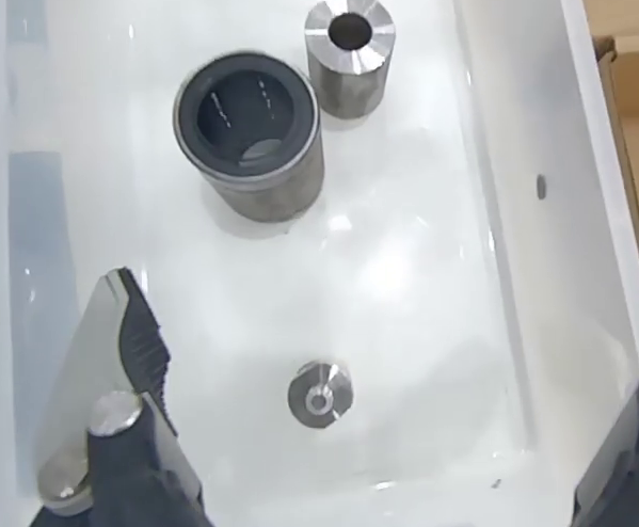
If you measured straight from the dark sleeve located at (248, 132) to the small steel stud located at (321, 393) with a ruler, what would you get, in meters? 0.114 meters
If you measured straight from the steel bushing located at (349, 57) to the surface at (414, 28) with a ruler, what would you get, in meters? 0.077 meters
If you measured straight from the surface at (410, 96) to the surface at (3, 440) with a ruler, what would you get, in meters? 0.213 meters
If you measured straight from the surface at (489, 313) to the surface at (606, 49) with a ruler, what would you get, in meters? 0.131 meters
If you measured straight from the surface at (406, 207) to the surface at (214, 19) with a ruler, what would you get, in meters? 0.137 meters
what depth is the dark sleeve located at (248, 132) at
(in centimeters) 22.9 centimeters
